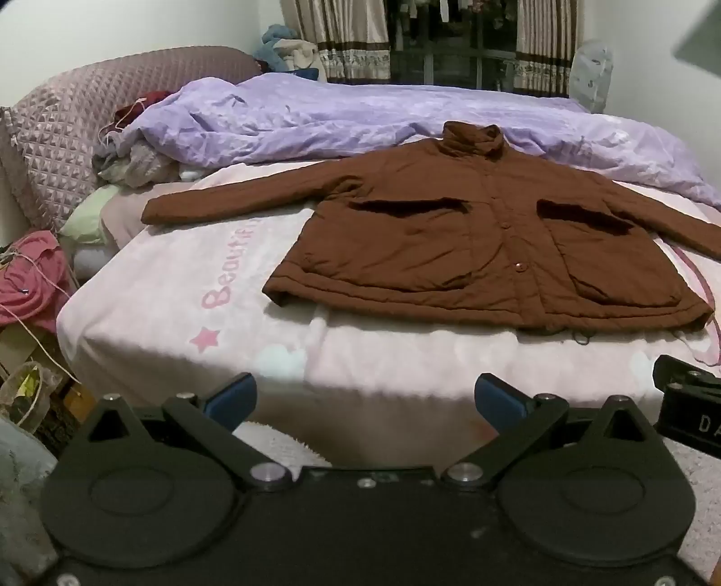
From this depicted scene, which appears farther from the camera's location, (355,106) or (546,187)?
(355,106)

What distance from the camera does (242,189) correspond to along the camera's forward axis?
0.672 m

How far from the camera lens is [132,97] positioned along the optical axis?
100.5cm

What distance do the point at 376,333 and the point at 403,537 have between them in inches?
12.19

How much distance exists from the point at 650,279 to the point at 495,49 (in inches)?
142.23

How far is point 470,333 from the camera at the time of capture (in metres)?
0.343

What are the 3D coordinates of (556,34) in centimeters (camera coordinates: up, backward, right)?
(212.9, -179.0, 153.9)

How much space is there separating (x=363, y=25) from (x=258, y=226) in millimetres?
2540

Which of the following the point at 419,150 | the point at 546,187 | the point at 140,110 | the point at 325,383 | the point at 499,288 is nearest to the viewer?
the point at 325,383

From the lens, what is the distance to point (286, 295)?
1.317ft

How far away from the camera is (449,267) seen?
0.414 metres

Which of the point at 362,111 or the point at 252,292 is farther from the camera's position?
the point at 362,111

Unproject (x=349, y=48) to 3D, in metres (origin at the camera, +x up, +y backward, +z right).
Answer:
(1.968, -2.167, -0.153)

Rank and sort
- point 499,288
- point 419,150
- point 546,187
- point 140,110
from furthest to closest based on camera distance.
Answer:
point 140,110 → point 419,150 → point 546,187 → point 499,288

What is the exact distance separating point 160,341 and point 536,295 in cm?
45.8

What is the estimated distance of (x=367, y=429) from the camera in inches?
12.74

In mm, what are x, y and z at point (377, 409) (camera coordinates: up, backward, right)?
(-111, -310, 9)

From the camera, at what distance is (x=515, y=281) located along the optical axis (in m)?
0.381

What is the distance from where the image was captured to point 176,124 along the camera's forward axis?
33.51 inches

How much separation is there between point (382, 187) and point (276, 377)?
406 millimetres

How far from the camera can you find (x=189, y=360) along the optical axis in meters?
0.337

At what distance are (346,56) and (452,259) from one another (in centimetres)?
259.1
